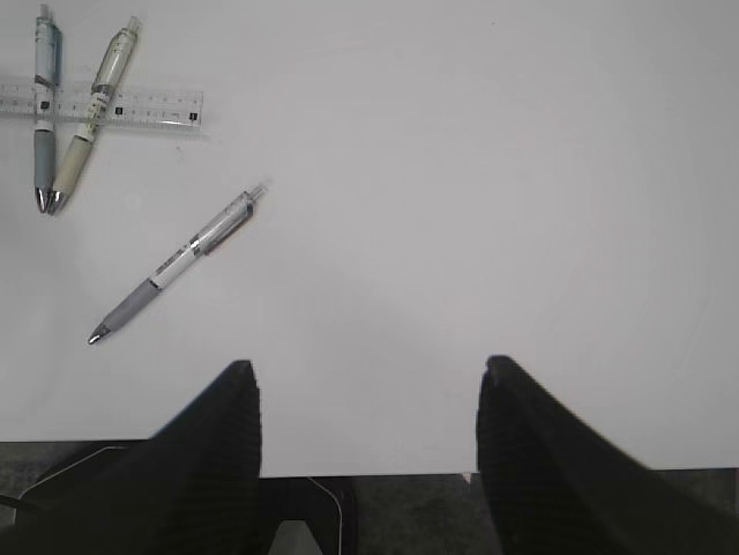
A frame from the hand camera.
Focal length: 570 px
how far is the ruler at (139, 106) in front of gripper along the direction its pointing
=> Something like 30.0 cm.
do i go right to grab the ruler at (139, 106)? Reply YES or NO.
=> NO
